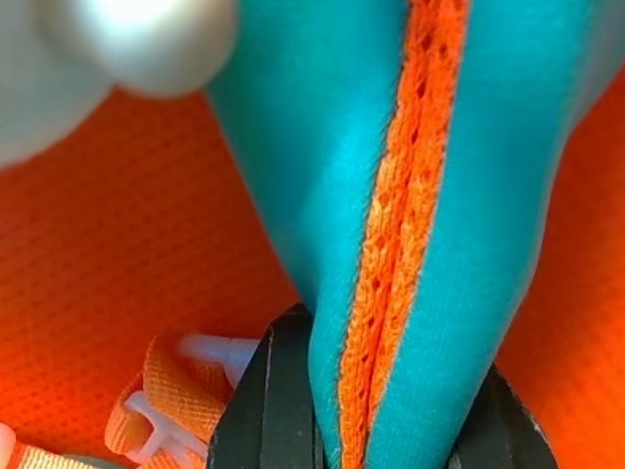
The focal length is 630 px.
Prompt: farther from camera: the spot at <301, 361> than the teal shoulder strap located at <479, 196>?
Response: yes

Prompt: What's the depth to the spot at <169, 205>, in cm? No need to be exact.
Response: 12 cm

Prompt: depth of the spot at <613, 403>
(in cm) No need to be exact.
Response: 11 cm

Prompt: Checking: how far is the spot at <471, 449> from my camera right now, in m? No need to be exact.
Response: 0.08 m

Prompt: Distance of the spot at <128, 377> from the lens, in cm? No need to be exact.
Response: 13 cm

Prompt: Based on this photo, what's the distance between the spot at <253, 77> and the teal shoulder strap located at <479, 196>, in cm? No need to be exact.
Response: 3 cm

